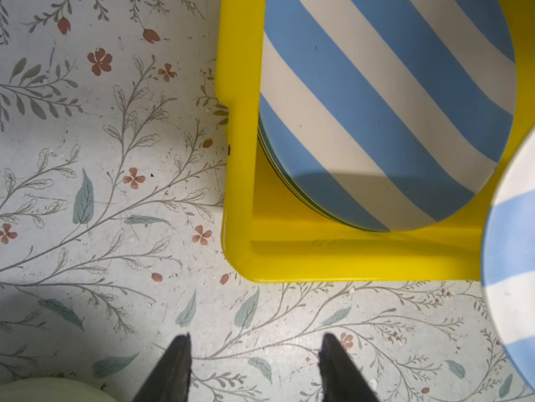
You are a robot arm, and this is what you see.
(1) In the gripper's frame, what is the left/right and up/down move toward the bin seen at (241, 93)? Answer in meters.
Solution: The alignment correction needed for the bin seen at (241, 93) in the gripper's own frame is 0.003 meters to the left and 0.057 meters up.
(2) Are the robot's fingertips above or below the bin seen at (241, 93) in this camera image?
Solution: The robot's fingertips appear below the bin seen at (241, 93) in the camera image.
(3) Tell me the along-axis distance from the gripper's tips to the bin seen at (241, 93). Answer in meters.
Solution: The forward offset of the bin seen at (241, 93) from the gripper's fingertips along the tool axis is 0.079 meters.
